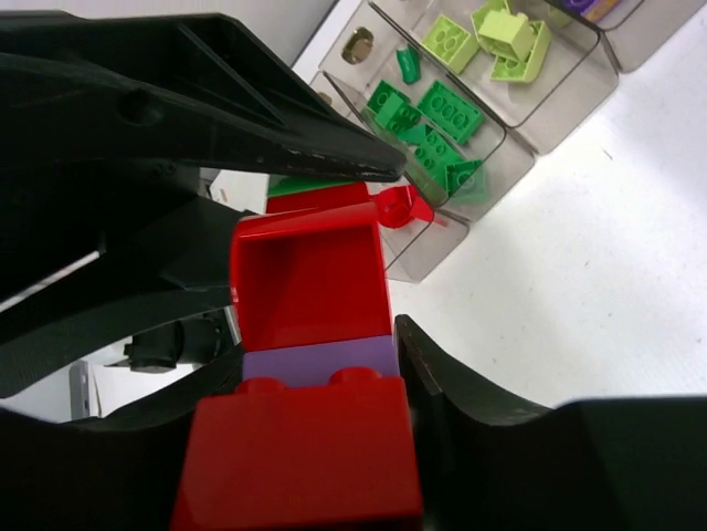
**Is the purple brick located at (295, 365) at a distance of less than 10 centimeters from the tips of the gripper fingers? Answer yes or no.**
Yes

